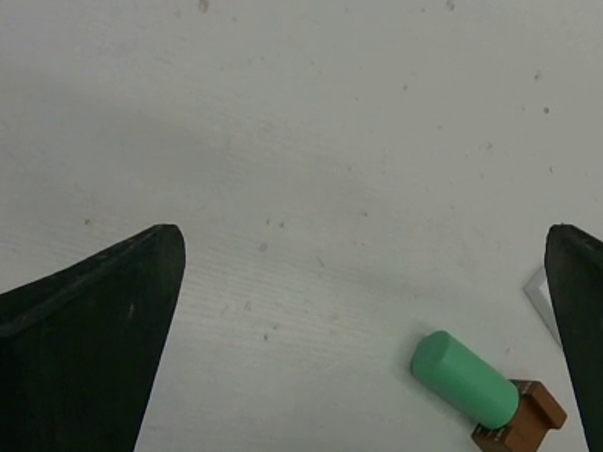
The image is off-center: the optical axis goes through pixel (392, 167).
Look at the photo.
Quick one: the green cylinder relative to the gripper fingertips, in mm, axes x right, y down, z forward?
(37, 81, 174)
